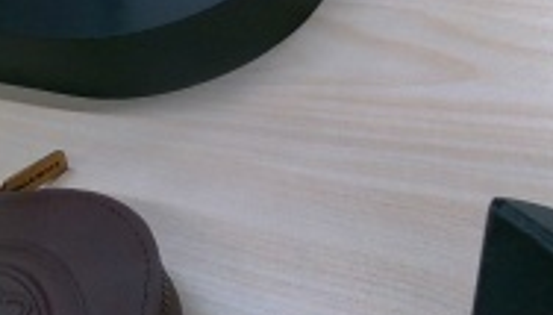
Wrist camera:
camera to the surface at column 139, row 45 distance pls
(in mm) 212
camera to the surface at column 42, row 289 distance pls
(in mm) 154
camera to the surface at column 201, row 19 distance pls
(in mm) 211
